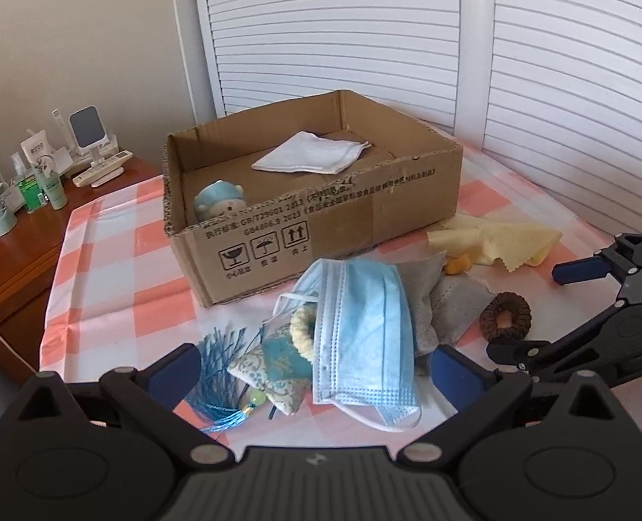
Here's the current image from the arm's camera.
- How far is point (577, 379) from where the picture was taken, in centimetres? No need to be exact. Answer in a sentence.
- In camera coordinates, point (577, 379) has a depth of 8 cm.
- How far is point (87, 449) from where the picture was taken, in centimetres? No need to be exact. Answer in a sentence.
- In camera coordinates, point (87, 449) has a depth of 5 cm.
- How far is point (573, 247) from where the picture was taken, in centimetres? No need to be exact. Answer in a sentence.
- In camera coordinates, point (573, 247) has a depth of 29 cm.
